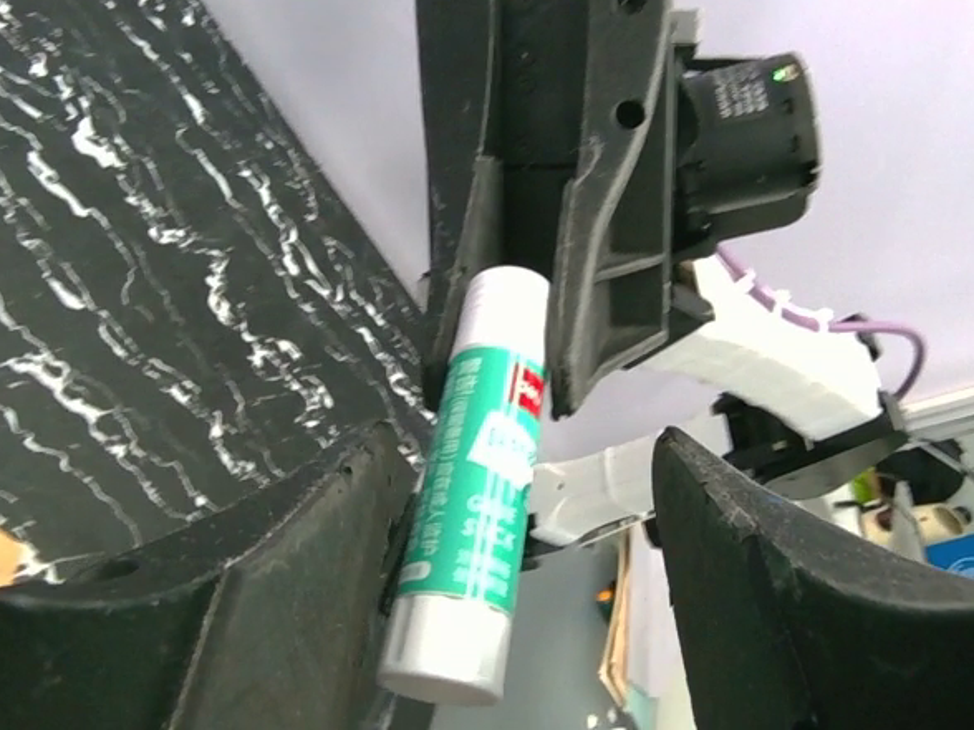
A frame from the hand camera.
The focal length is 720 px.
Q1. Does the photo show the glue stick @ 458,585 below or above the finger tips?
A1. below

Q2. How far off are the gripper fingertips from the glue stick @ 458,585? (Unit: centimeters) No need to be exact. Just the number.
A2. 5

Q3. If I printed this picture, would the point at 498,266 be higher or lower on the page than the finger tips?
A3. higher

